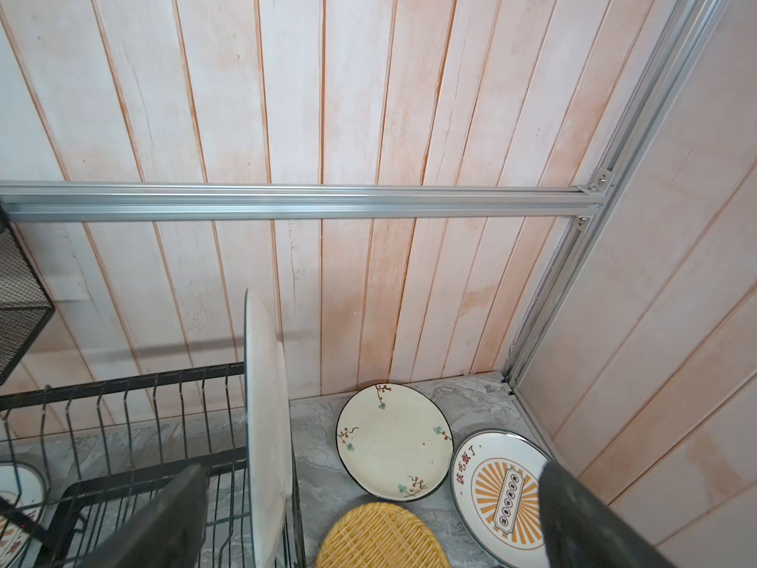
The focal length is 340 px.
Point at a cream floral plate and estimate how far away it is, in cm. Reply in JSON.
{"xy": [393, 432], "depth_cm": 60.1}
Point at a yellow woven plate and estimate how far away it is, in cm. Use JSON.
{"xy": [380, 557], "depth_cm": 45.5}
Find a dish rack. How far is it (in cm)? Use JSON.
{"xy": [92, 464], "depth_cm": 51.6}
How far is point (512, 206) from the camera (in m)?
0.480
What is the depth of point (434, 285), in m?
0.590
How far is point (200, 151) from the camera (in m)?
0.396
